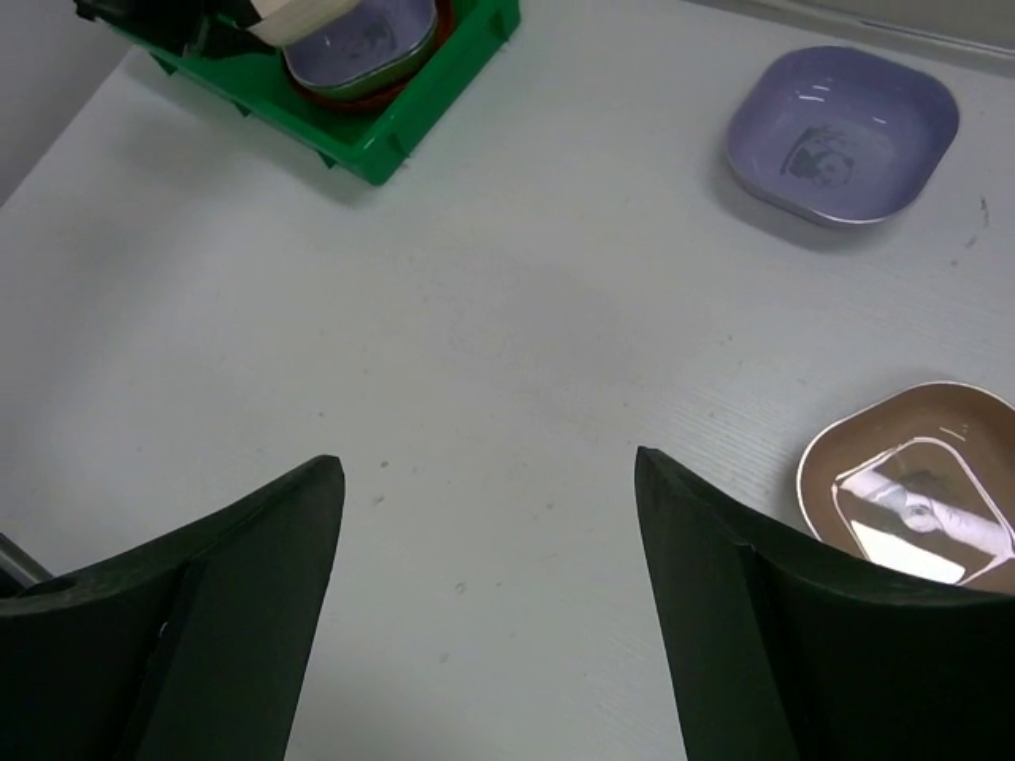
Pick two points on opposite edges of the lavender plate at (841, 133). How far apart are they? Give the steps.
True size ≈ 14.1 cm
Edge pixels: (750, 95), (930, 174)
Size in the image = √((930 − 750)² + (174 − 95)²) = 197 px
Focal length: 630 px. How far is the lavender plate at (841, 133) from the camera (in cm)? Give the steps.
Depth = focal length × true size ÷ size in the image = 630 × 14.1 ÷ 197 = 45.1 cm
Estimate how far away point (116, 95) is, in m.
0.67
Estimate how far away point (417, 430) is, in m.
0.47
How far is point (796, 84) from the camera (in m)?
0.49
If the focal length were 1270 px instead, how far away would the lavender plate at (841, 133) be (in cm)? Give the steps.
Depth = focal length × true size ÷ size in the image = 1270 × 14.1 ÷ 197 = 90.9 cm
